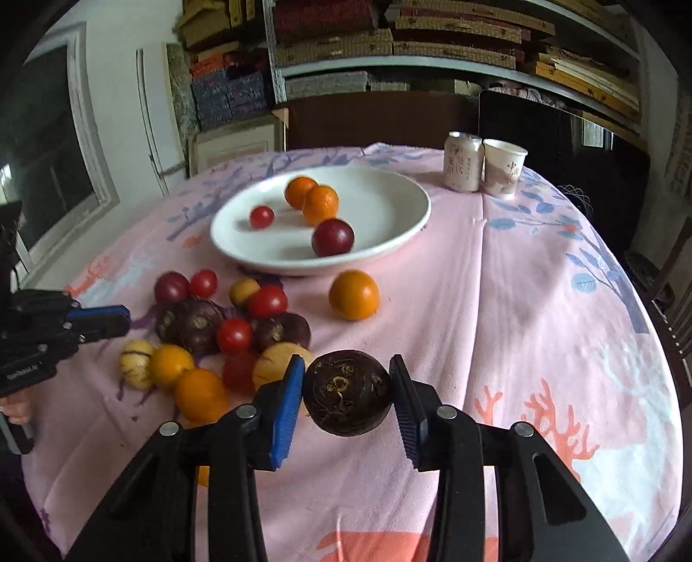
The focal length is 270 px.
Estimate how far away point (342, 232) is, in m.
0.227
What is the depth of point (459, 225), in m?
0.294
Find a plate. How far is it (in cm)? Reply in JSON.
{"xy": [385, 207], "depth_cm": 32.4}
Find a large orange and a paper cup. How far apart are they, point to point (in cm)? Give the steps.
Large orange: at (354, 293), depth ~ 18.8 cm
Paper cup: at (503, 157), depth ~ 30.0 cm
Offset across the image ~ 29.6 cm
Depth offset = 30.0 - 18.8 = 11.2 cm
Distance = sqrt(offset across the image**2 + depth offset**2) = sqrt(29.6**2 + 11.2**2) = 31.6 cm
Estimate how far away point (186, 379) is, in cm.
13.9
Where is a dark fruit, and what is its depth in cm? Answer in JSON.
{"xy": [347, 387], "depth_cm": 10.3}
